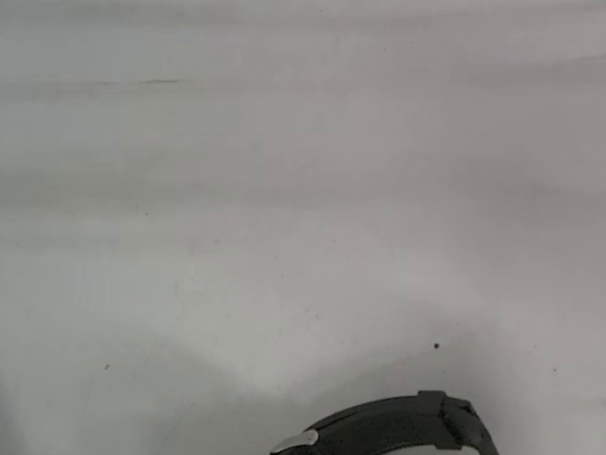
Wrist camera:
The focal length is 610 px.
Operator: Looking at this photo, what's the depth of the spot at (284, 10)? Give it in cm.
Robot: Roughly 21.8cm
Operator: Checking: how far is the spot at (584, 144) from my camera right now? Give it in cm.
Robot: Roughly 18.3cm
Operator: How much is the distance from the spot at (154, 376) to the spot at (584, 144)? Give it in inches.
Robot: Roughly 6.0in
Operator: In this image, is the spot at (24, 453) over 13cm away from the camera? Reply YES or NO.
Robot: YES
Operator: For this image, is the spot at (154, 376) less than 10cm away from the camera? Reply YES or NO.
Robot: NO
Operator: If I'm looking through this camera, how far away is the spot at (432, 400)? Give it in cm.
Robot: Roughly 16.3cm
